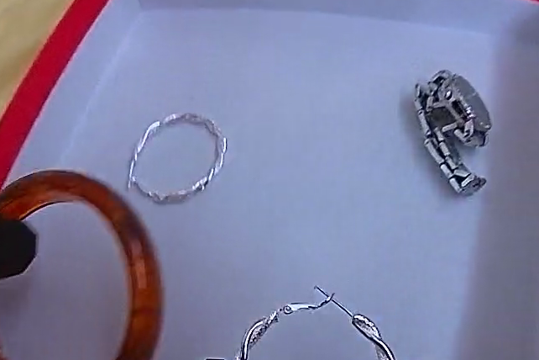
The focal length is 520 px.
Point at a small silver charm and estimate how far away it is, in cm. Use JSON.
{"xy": [452, 111], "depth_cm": 17.4}
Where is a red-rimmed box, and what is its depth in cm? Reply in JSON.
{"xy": [303, 47], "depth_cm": 21.0}
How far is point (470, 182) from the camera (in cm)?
16.9
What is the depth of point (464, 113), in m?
0.171
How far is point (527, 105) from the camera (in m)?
0.181
